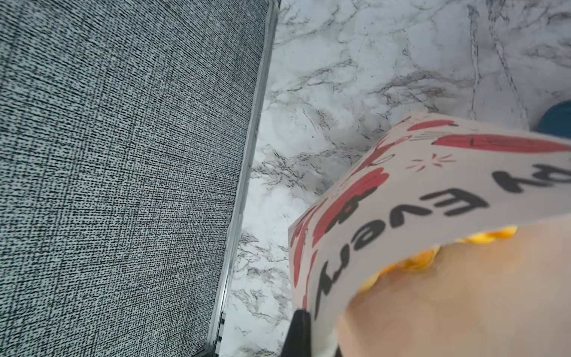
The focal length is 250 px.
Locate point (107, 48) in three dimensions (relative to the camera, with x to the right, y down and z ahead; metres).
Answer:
(-0.205, -0.141, 0.311)

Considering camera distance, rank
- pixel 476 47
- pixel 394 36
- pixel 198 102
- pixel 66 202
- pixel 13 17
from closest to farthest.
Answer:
pixel 13 17 < pixel 66 202 < pixel 476 47 < pixel 394 36 < pixel 198 102

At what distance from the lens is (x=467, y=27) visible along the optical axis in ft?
1.099

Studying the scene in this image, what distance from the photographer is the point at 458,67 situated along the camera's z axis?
1.094ft

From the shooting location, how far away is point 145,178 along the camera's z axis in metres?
0.372

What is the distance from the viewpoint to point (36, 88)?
10.47 inches

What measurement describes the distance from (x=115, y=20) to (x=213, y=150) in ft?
0.699

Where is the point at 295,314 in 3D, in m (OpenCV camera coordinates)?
(0.004, 0.045, 0.089)

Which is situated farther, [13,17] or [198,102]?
[198,102]

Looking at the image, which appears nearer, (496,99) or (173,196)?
(496,99)

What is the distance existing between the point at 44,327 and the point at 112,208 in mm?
131

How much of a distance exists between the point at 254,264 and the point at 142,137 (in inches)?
9.77

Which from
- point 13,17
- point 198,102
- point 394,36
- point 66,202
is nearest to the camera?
point 13,17

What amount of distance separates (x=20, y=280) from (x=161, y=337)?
8.62 inches

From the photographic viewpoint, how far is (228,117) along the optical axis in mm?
493

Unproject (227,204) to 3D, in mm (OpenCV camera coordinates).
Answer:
(-115, 50, 521)

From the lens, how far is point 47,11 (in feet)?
0.872

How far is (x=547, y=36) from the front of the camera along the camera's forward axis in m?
0.294

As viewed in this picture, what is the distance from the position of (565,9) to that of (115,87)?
0.568 metres

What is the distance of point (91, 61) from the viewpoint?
299 mm

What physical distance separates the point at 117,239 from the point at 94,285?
5.5 centimetres

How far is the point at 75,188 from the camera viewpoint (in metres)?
0.303

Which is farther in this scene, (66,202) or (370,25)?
(370,25)
